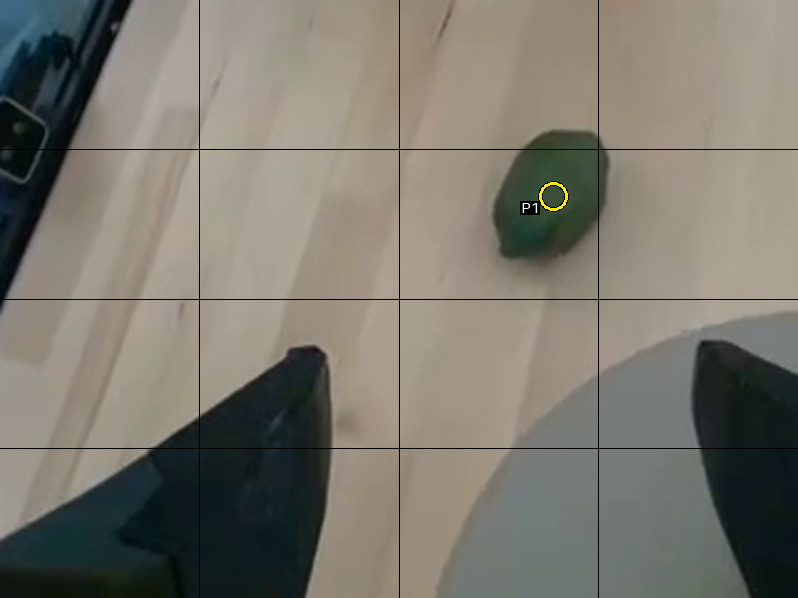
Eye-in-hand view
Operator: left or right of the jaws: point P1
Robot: right
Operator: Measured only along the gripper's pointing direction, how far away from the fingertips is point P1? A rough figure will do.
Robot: 0.29 meters
